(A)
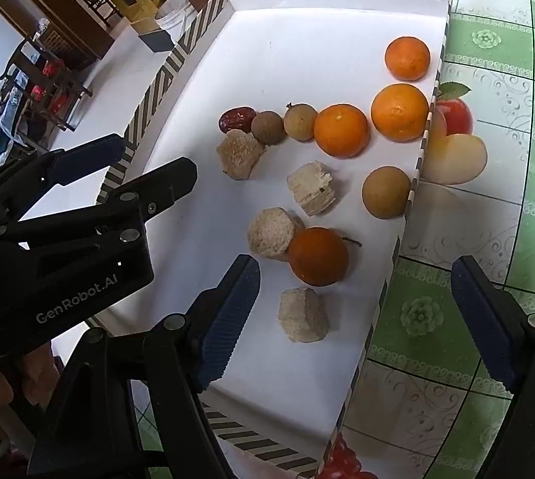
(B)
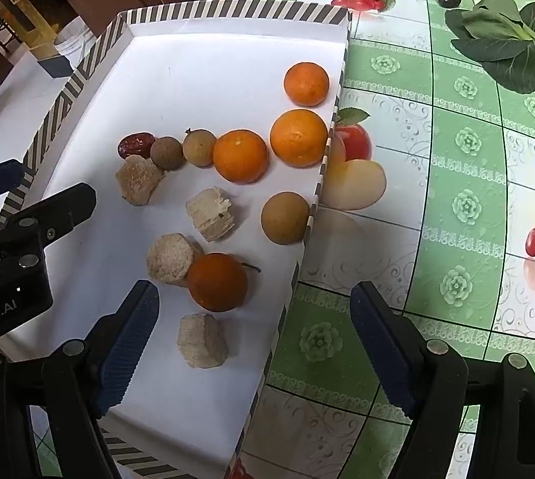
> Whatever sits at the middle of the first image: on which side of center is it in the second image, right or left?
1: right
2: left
2
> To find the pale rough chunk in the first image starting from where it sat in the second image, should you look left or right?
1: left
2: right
2
